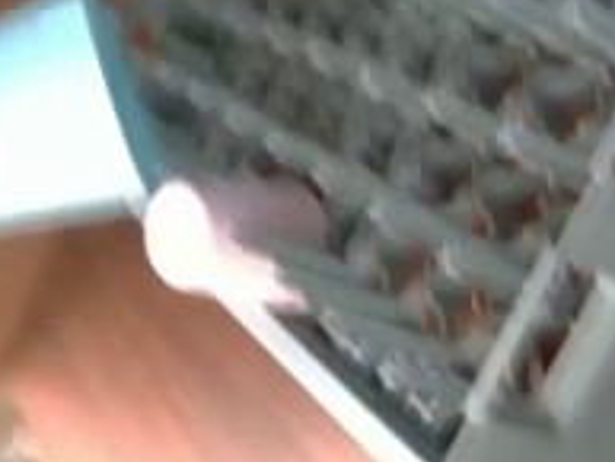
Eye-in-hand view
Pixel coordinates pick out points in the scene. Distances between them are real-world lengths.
> Pixel (173, 33) is how far from pixel (46, 313)? Reply in plain English.
It comes to 32.8 centimetres.
> How far off is pixel (215, 256) from whoever took this picture? Reply in plain English.
It's about 56.2 centimetres away.
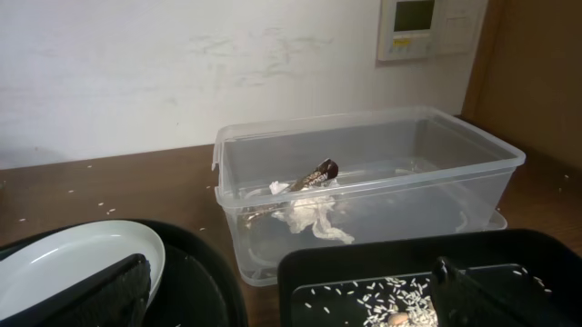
> Pixel (70, 251) is how far from pixel (145, 253)? Reply in plain English.
It comes to 8.9 centimetres.
> How far off is pixel (380, 136) from whoever took this picture? Reply in plain English.
It's about 47.3 centimetres away.
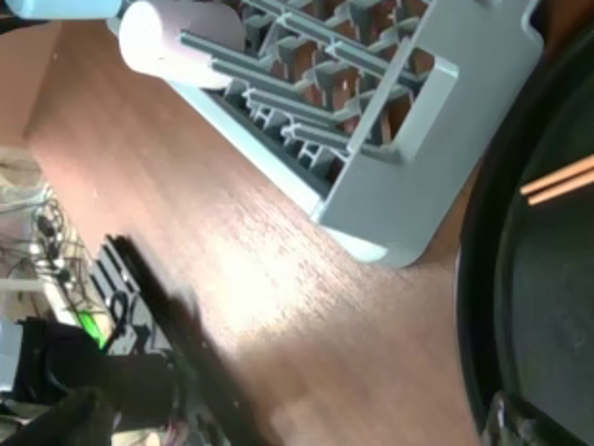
> Pixel (573, 168) is how far from pixel (458, 364)? Reply in plain English.
It comes to 13.6 centimetres.
> How far off is pixel (456, 414) from whoever took this picture? Reply in plain English.
It's about 38.6 centimetres away.
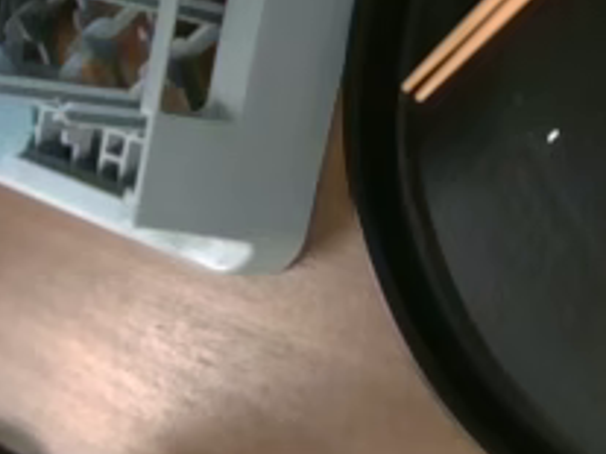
> Pixel (510, 121) is how far from pixel (188, 133)? Reply in plain English.
It comes to 13.1 centimetres.
> How far off is pixel (147, 191) from whoever took this picture? Reply in plain English.
It's about 38.7 centimetres away.
